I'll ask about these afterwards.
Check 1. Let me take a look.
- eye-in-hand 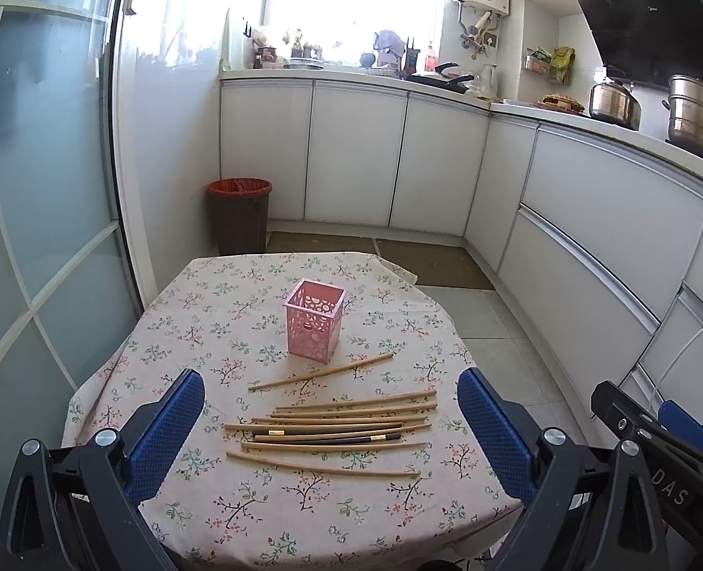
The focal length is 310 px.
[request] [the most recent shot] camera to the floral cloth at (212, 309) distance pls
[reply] ~558 mm.
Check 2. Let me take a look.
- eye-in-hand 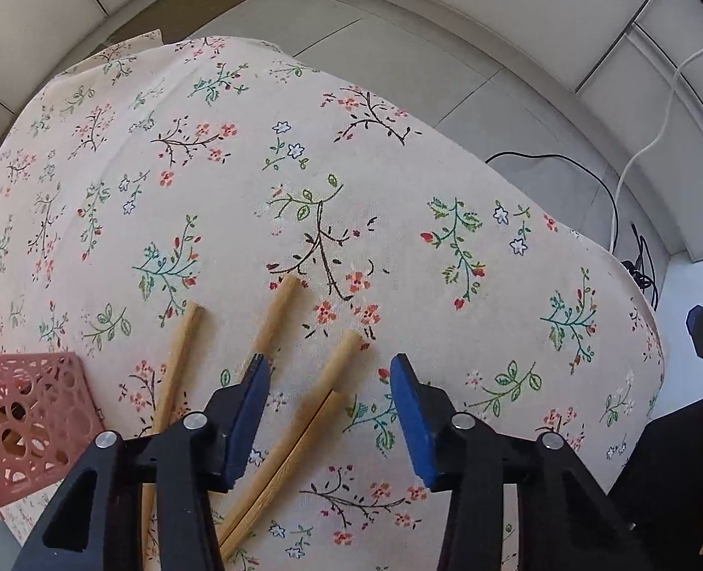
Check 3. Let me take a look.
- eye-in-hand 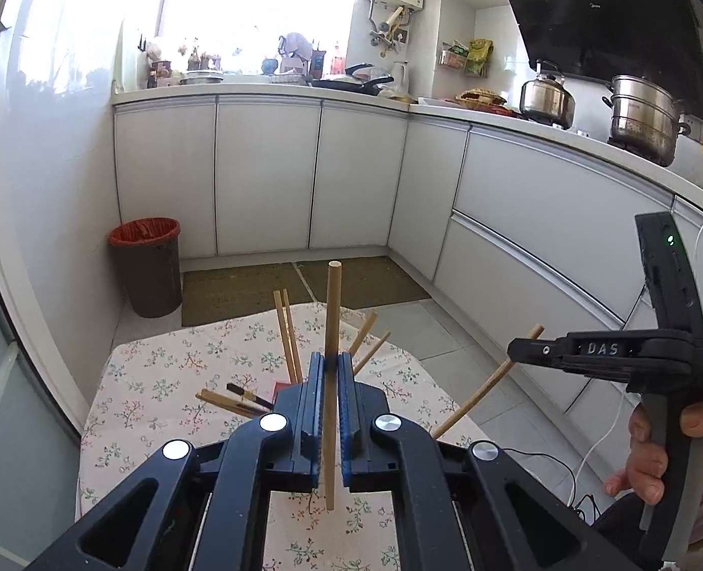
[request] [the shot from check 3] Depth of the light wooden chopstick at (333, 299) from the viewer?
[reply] ~141 mm.
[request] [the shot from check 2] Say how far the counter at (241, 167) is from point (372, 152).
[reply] ~69 mm.
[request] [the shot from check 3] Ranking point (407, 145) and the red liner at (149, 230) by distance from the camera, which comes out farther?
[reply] Point (407, 145).
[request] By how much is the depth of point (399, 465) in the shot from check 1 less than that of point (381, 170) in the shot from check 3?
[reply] 969 mm.
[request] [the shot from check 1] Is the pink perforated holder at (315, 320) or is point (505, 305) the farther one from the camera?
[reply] Point (505, 305).
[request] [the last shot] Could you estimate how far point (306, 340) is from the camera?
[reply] ~595 mm.
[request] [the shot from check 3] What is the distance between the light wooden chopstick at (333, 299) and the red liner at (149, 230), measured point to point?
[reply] ~1124 mm.
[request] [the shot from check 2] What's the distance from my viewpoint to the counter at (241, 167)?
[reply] ~149 mm.
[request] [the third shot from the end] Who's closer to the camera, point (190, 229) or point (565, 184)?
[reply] Point (565, 184).
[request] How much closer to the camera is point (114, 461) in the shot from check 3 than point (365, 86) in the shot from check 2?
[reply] 163 mm.
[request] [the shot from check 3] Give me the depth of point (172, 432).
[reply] ~369 mm.
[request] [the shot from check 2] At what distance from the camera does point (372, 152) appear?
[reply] ~151 mm.
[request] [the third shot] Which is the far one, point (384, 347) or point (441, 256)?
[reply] Point (441, 256).
